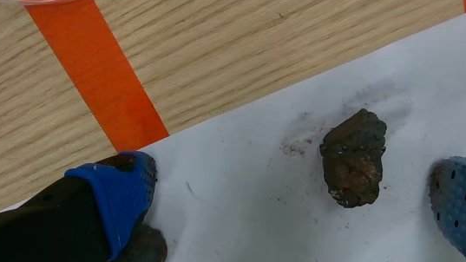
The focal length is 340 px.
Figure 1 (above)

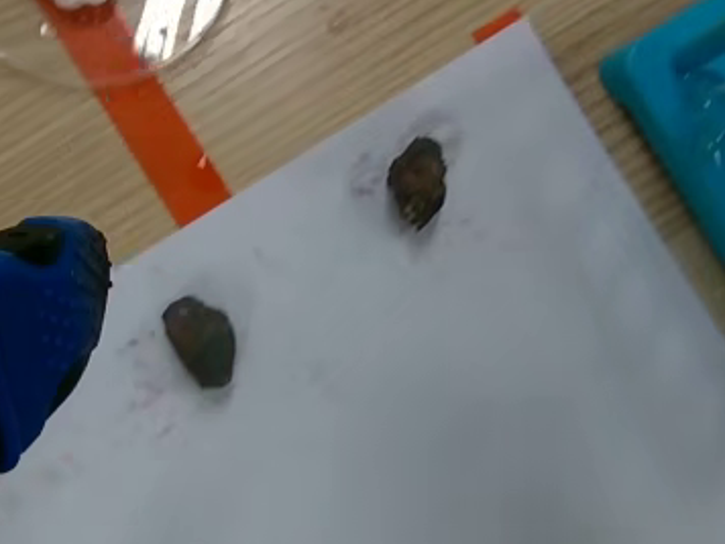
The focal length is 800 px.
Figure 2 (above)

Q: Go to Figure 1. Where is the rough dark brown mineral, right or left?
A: right
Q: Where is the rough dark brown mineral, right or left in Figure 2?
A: left
